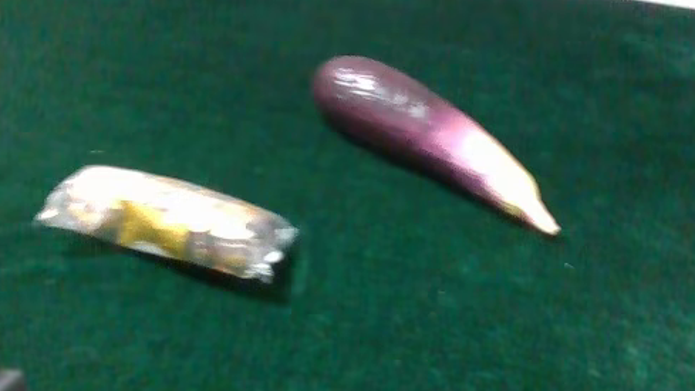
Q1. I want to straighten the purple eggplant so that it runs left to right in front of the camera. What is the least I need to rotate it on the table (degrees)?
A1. 33

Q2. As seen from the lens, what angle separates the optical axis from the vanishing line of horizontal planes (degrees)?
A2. 48

